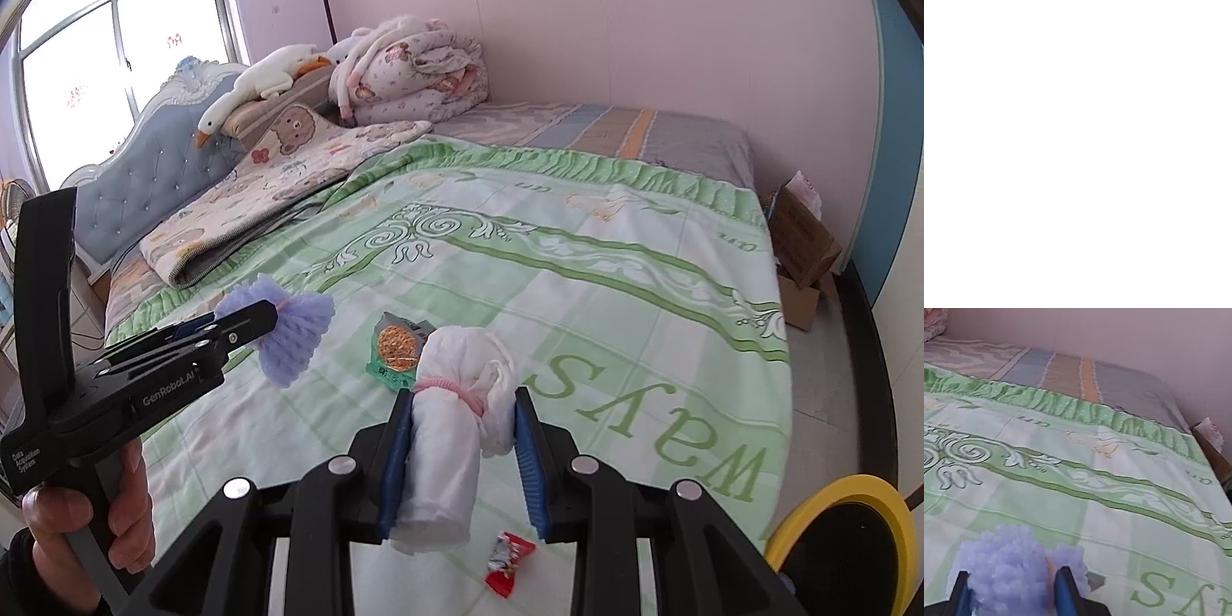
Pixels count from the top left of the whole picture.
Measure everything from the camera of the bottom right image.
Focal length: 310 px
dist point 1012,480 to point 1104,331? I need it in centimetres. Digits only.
125.8
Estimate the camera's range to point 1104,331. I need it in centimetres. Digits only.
144.7
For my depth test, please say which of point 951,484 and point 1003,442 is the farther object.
point 1003,442
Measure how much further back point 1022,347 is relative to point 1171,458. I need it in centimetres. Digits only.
81.1
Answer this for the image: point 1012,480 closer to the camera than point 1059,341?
yes
